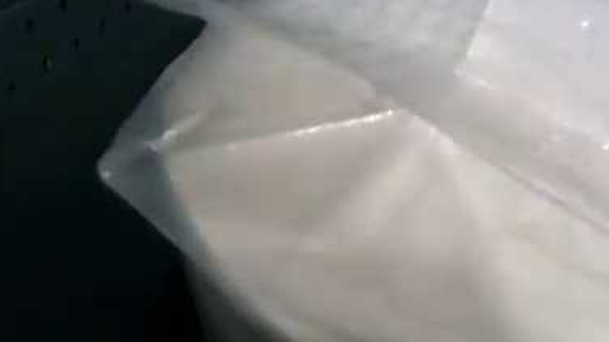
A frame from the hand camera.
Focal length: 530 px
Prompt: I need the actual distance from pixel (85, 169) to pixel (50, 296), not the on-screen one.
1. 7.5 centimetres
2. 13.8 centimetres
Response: 1. 7.5 centimetres

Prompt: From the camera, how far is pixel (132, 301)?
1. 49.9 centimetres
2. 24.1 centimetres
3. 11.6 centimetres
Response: 2. 24.1 centimetres

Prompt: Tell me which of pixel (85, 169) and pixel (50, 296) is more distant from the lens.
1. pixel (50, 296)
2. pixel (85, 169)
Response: 2. pixel (85, 169)

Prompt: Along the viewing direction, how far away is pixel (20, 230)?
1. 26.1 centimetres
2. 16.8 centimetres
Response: 1. 26.1 centimetres

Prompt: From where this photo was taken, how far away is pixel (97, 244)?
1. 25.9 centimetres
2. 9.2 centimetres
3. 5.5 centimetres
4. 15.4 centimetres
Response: 1. 25.9 centimetres

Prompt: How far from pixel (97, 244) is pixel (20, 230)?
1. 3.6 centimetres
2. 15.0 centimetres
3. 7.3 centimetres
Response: 1. 3.6 centimetres

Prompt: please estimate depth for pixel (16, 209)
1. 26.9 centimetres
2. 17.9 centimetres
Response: 1. 26.9 centimetres

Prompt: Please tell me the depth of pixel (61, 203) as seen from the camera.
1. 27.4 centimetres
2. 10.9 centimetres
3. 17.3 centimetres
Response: 1. 27.4 centimetres

